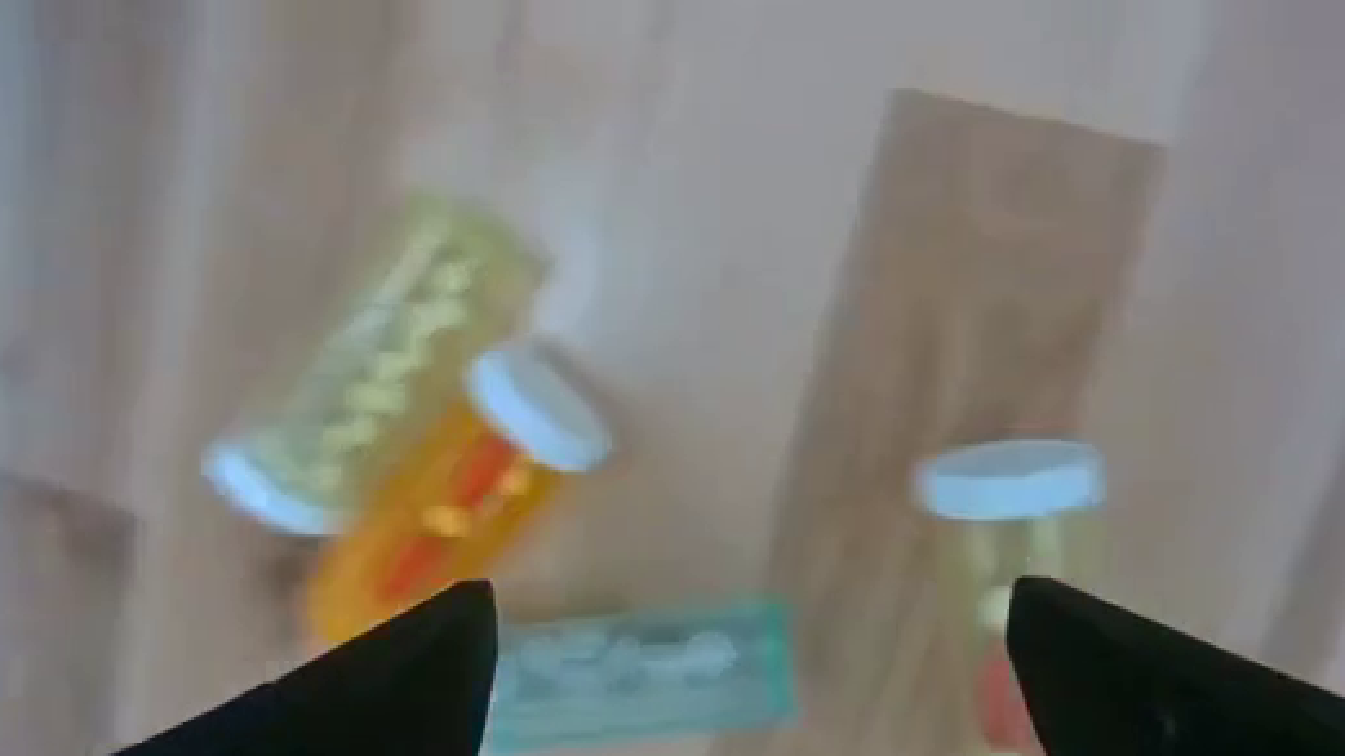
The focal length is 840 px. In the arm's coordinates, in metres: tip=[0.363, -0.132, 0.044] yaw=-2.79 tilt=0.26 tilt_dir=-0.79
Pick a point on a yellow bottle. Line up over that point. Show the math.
Yellow bottle: pixel (520, 437)
Going straight down, the gripper lands at: (769, 543)
Error right in the image ≈ -0.041 m
Error up in the image ≈ 0.021 m
Image right, in the arm's axes = (cos(yaw), sin(yaw)) = (cos(-2.79), sin(-2.79)) = (-0.939, -0.344)
Image up, in the arm's axes = (-sin(yaw), cos(yaw)) = (0.344, -0.939)
Move = error right × image right + error up × image up = -0.041 × (-0.939, -0.344) + 0.021 × (0.344, -0.939) = (0.046, -0.006) m
New position = tip + move = (0.363, -0.132) + (0.046, -0.006) = (0.409, -0.138) m
Distance to move = √(0.046² + (-0.006)²) = 0.046 m
Lined up before moving (within 0.02 m)? 0.046 ≥ 0.02, so no
